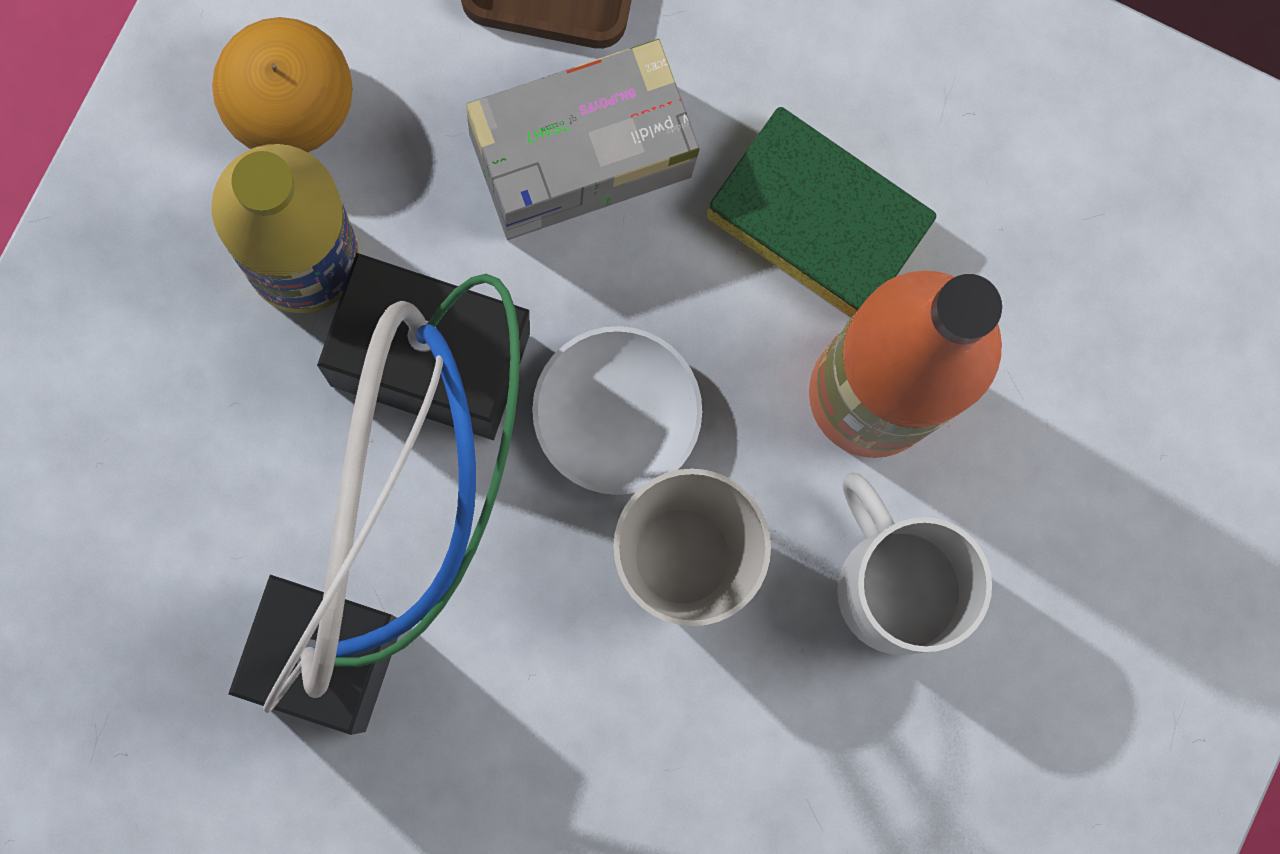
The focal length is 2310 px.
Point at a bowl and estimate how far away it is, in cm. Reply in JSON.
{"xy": [616, 409], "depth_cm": 133.9}
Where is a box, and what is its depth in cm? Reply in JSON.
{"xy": [582, 139], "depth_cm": 128.6}
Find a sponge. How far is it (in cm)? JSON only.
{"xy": [819, 212], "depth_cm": 132.9}
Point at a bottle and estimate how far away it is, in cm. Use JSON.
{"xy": [908, 362], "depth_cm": 112.7}
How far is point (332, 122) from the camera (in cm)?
130.7
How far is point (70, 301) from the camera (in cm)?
133.6
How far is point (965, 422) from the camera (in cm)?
135.2
